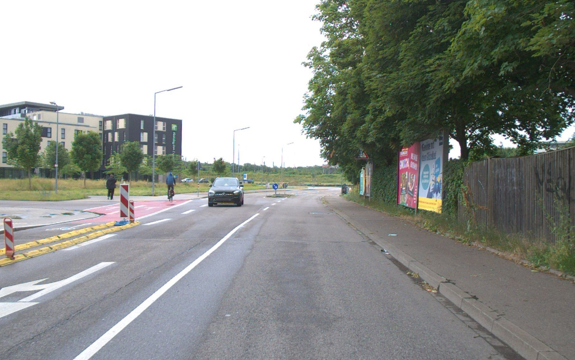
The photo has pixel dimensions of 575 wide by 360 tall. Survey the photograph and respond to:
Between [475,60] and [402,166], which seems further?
[402,166]

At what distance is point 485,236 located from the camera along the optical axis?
11.0 m

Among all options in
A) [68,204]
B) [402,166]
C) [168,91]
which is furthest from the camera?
[168,91]

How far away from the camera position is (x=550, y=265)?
826 cm

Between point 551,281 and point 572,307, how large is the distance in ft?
5.10

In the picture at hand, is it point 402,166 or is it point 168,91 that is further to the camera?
point 168,91

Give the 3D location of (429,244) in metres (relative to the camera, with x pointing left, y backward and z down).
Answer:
(-3.24, -11.75, 1.39)

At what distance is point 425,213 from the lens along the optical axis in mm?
18211

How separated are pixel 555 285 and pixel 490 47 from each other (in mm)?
4075

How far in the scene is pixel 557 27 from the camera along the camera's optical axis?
249 inches

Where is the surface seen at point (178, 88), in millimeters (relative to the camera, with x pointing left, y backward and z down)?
(9174, -44223, -7399)

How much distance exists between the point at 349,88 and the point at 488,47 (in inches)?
433

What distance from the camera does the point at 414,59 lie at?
468 inches

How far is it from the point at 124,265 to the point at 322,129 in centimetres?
2230

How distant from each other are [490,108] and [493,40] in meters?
8.41

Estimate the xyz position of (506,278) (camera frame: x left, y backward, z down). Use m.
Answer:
(-3.21, -7.55, 1.38)

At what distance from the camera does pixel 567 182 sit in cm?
933

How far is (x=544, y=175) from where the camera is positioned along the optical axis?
400 inches

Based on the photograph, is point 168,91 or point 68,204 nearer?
point 68,204

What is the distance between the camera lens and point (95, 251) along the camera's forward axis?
10.9m

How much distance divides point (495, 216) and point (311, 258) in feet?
17.5

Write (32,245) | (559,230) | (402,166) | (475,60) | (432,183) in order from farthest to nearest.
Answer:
(402,166)
(432,183)
(32,245)
(475,60)
(559,230)

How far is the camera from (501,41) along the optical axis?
30.3 feet
